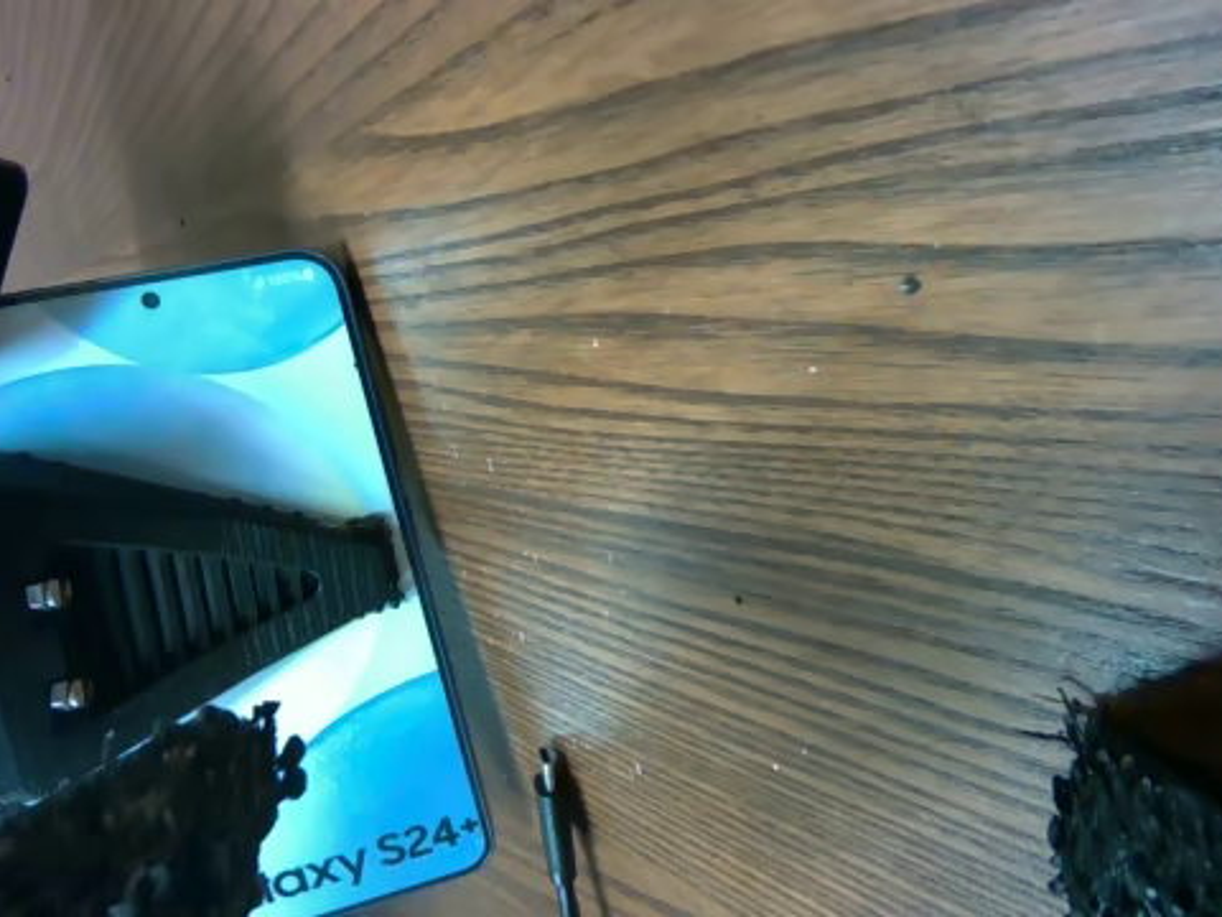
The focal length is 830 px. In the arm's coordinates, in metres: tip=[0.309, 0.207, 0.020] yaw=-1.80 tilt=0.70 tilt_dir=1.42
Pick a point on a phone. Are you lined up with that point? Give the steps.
Phone: at (184, 380)
Spot straight below the gripper: (833, 617)
Error right in the image ≈ -0.135 m
Error up in the image ≈ 0.012 m
Image right, in the arm's axes = (cos(yaw), sin(yaw)) = (cos(-1.80), sin(-1.80)) = (-0.227, -0.974)
Image up, in the arm's axes = (-sin(yaw), cos(yaw)) = (0.974, -0.227)
Move = error right · image right + error up · image up = -0.135 · (-0.227, -0.974) + 0.012 · (0.974, -0.227) = (0.042, 0.129) m
New position = tip + move = (0.309, 0.207) + (0.042, 0.129) = (0.351, 0.336) m
Distance to move = √(0.042² + 0.129²) = 0.136 m
Lined up (within 0.02 m)? 0.136 ≥ 0.02, so no
